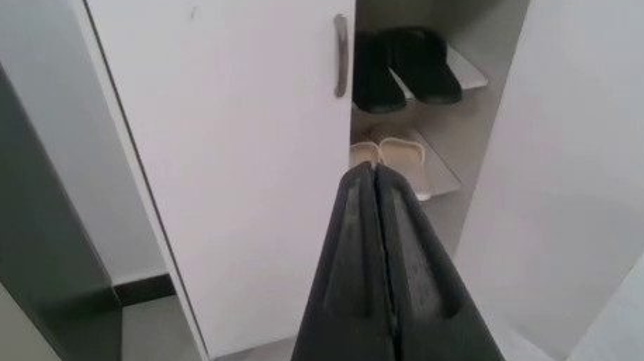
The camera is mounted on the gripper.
how far between the spot at (287,92) and the white slippers at (401,158)
In cm, please. Just the number. Answer: 41.9
How do the white slippers at (401,158) and the spot at (511,97) compare, which is closer to the camera? Answer: spot at (511,97)
Which has more distance from the camera: the spot at (68,191) or the spot at (172,202)? Answer: spot at (68,191)
How far are the spot at (328,179) and the spot at (265,287) from each other? In cm, please. Just the number. Answer: 24.4
what's the gap in depth from the spot at (287,92) to the spot at (328,179)
In cm, please. Just the number. Answer: 10.9
Range to the spot at (483,73)? In cm, please. Just the number. Answer: 75.9
